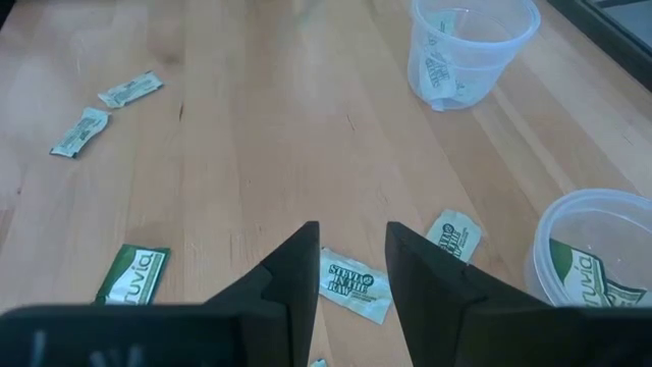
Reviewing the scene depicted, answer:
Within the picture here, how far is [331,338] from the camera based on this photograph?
8.59 inches

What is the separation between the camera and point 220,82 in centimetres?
36.2

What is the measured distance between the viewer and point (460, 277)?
66 millimetres

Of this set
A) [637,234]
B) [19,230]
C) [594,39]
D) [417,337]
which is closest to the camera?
[417,337]

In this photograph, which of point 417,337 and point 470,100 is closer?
point 417,337

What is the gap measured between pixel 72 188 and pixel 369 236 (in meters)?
0.262

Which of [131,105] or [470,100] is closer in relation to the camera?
[470,100]

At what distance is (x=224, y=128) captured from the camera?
1.062ft

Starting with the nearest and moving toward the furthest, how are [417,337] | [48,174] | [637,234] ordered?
[417,337]
[637,234]
[48,174]

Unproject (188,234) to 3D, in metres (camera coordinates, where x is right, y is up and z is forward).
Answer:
(-0.107, -0.041, 0.262)

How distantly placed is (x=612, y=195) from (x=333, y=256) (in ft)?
0.629

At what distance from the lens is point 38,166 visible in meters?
0.303

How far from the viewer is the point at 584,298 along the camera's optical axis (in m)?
0.219

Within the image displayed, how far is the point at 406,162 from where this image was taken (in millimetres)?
296

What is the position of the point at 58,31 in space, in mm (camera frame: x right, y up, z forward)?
(-343, 197, 423)

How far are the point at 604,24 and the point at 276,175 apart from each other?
0.417 metres

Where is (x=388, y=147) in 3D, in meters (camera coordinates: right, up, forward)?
(0.061, 0.034, 0.306)

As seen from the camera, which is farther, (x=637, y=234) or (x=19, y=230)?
(x=19, y=230)

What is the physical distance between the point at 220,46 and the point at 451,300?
1.348 ft

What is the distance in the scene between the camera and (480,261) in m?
0.245

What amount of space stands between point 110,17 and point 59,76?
121mm

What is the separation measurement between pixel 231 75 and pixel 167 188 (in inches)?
5.95

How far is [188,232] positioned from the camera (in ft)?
0.863
